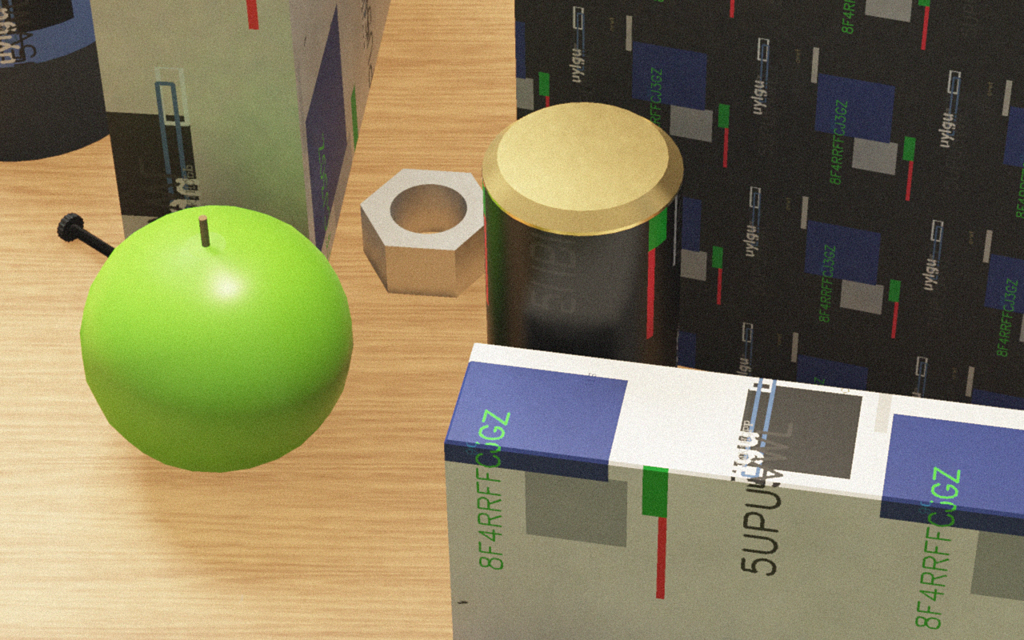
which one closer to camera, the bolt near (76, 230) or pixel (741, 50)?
Pixel (741, 50).
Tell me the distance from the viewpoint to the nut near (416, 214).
~90.5 centimeters.
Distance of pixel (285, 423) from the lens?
~79.7 centimeters.
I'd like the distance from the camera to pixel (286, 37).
~80.7 centimeters.
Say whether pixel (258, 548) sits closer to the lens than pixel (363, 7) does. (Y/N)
Y.
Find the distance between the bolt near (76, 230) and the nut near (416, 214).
~11.1 centimeters.
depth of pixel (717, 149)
~79.9 centimeters.
